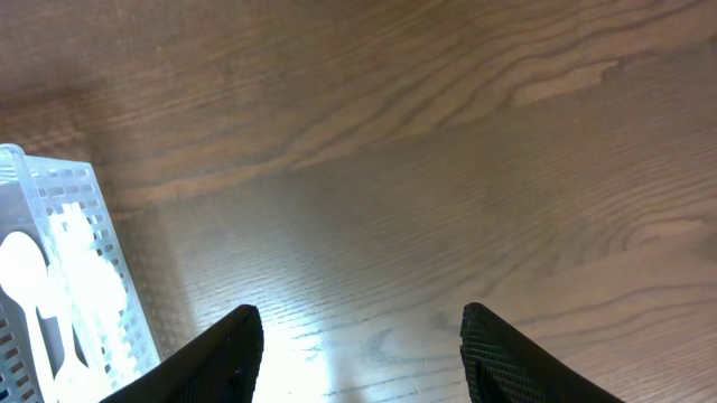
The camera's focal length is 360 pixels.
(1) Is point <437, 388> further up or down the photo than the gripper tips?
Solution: down
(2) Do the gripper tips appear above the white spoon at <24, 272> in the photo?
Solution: no
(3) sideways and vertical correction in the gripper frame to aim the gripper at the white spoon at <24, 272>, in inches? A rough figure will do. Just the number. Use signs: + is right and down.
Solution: [-12, 5]
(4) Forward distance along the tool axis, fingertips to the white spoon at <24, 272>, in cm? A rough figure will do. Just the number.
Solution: 19
